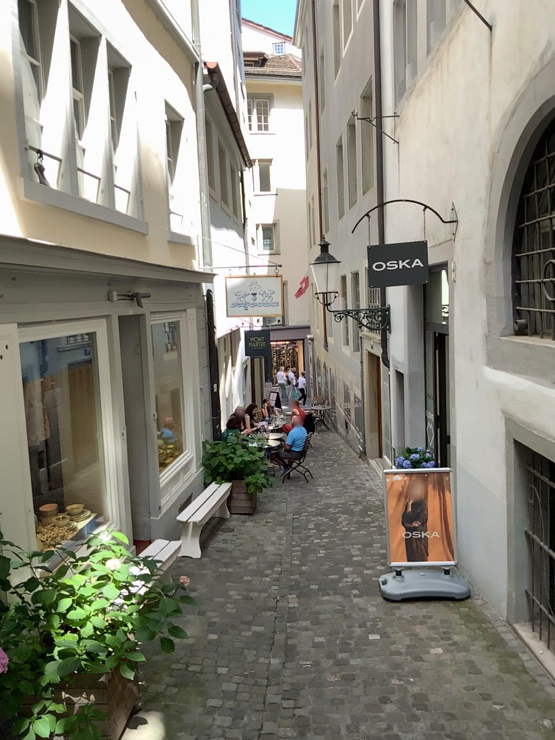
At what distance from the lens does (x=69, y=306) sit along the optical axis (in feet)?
15.5

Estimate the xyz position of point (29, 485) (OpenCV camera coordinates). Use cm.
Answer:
(-165, 78, 408)

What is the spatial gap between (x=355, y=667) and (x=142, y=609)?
161 cm

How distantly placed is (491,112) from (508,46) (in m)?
0.42

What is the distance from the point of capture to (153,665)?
4.34 metres

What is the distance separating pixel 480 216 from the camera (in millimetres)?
4742

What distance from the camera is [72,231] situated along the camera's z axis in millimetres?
4723

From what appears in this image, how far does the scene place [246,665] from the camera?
14.5 feet

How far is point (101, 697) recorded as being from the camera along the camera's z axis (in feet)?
11.3

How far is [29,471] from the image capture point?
413cm

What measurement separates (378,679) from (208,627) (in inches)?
58.2

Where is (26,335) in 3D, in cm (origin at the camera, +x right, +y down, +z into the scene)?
(-173, -22, 422)

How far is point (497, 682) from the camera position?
13.3ft

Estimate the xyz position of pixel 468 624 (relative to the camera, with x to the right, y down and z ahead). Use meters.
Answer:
(1.50, 2.04, 4.89)

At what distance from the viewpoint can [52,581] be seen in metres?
3.42
